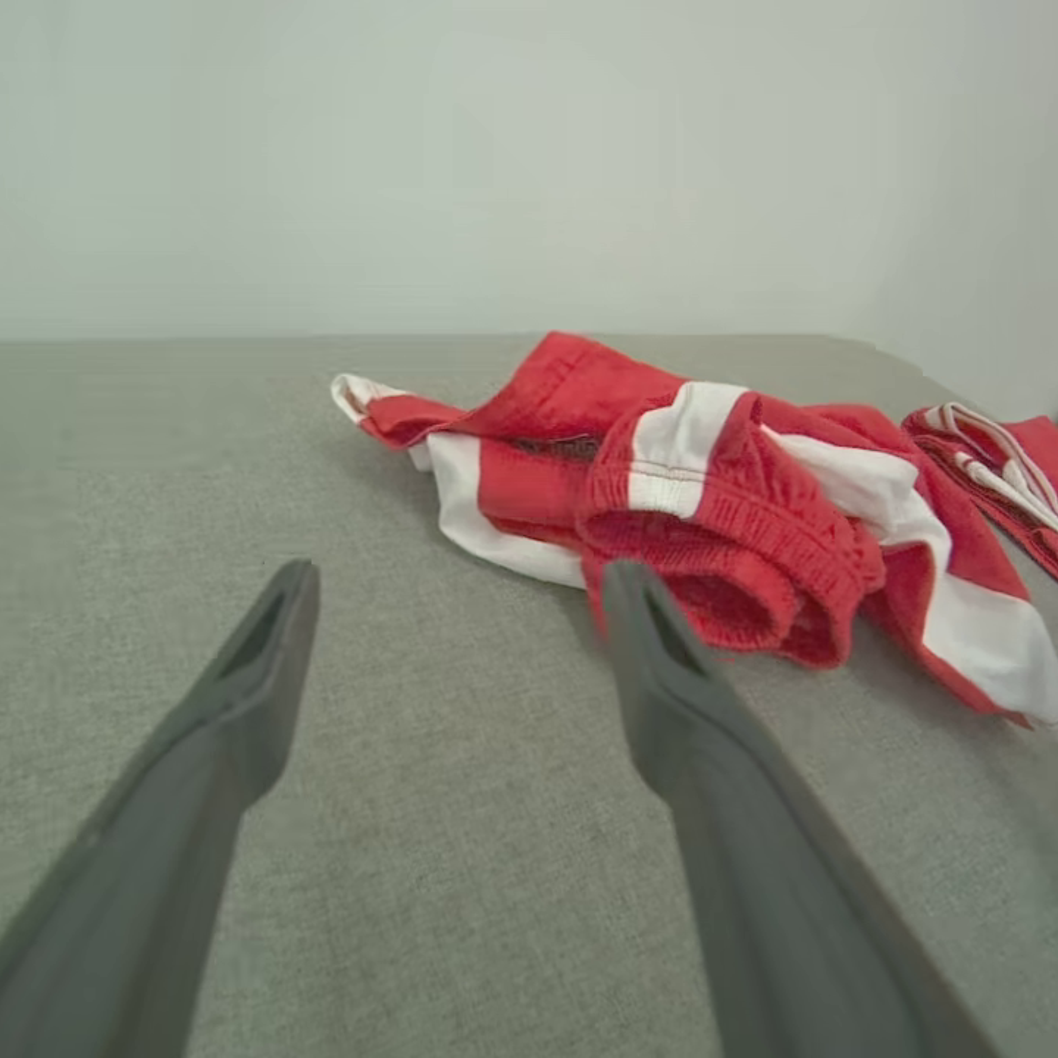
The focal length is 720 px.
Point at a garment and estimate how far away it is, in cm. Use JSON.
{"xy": [795, 519], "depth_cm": 23.1}
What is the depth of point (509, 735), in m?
0.221
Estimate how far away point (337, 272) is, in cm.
57.0
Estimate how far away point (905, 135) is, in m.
0.694
